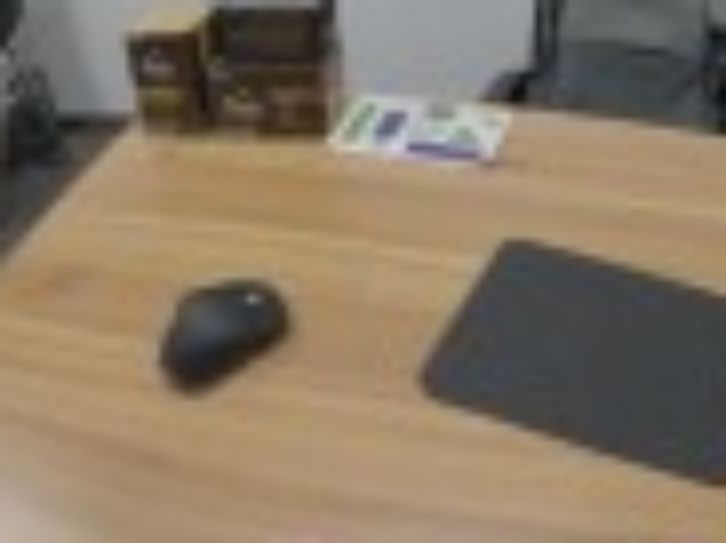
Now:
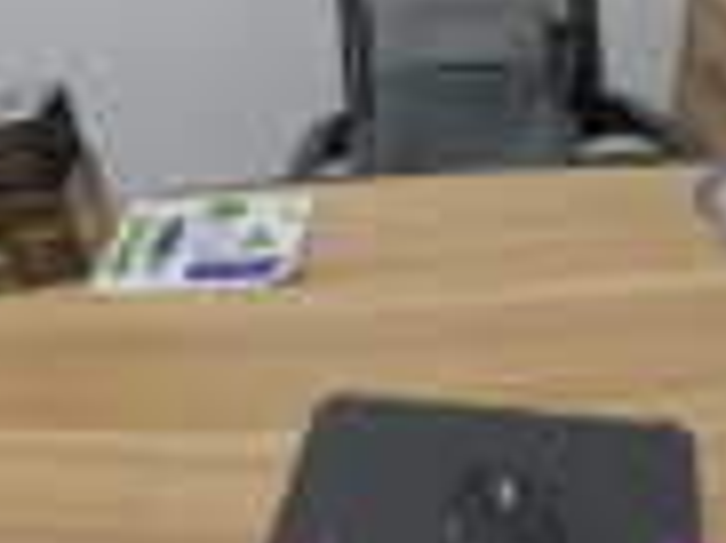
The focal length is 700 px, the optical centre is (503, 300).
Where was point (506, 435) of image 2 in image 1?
[633, 285]
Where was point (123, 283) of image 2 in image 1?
[353, 146]
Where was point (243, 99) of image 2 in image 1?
[424, 49]
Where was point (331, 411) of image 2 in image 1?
[509, 248]
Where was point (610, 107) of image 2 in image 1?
out of view
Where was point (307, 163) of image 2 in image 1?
[491, 102]
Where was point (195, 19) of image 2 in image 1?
out of view
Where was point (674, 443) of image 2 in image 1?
out of view
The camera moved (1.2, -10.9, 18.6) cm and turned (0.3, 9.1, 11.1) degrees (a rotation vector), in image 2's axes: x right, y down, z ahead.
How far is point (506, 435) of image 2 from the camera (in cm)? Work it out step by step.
Match in image 1: (633, 285)
Lens distortion: small
Without the rotation = (633, 285) rotated by (-0.3, -9.1, -11.1) degrees = (516, 275)
Shift in y = 275 - 435 = -160 px
Pixels from centre = 275 - 300 = -25 px
Depth = (focal length * move down - pixels from centre * move ahead) / shift = (700 * (-10.9) - (-25) * 18.6) / (-160) = (-7630 - (-465)) / (-160) = -7165 / (-160) = 44.8 cm
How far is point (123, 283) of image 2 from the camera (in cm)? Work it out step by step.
Match in image 1: (353, 146)
Lens distortion: too large to triangulate
Depth by eye ~ 55.7 cm
